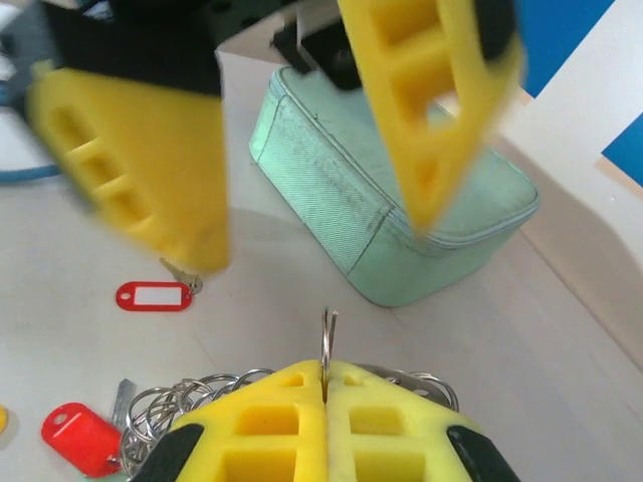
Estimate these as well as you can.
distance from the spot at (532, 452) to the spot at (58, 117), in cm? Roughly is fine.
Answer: From the spot at (532, 452) to the spot at (58, 117) it is 36 centimetres.
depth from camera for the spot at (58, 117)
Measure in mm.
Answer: The distance between the lens and the spot at (58, 117) is 91 millimetres.
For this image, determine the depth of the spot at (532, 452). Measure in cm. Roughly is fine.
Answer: The spot at (532, 452) sits 30 centimetres from the camera.
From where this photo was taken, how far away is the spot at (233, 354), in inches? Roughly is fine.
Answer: The spot at (233, 354) sits 10 inches from the camera.
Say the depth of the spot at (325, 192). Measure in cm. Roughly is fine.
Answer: From the lens, the spot at (325, 192) is about 35 centimetres away.
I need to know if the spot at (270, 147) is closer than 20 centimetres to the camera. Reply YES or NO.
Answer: NO
